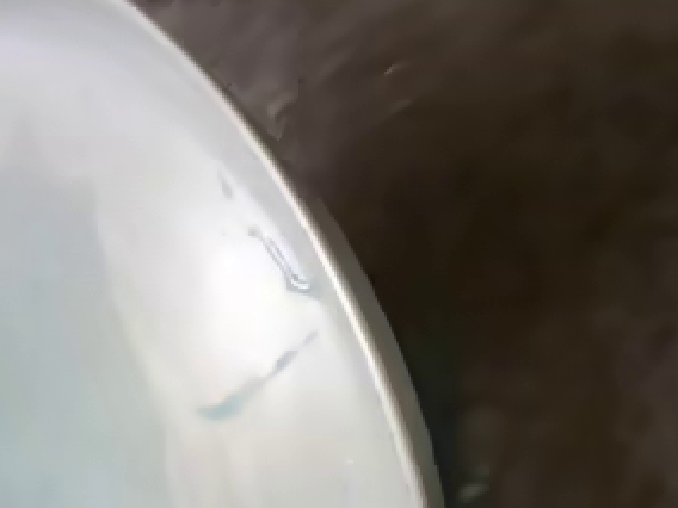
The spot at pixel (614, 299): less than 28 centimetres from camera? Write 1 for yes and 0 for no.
1
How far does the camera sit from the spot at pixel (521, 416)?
23.1 centimetres
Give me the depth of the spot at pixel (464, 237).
23.1 centimetres
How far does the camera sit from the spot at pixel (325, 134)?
24.2 centimetres
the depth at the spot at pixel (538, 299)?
22.5 centimetres
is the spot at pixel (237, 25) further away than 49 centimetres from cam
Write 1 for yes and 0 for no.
0
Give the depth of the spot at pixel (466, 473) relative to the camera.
24.0 centimetres
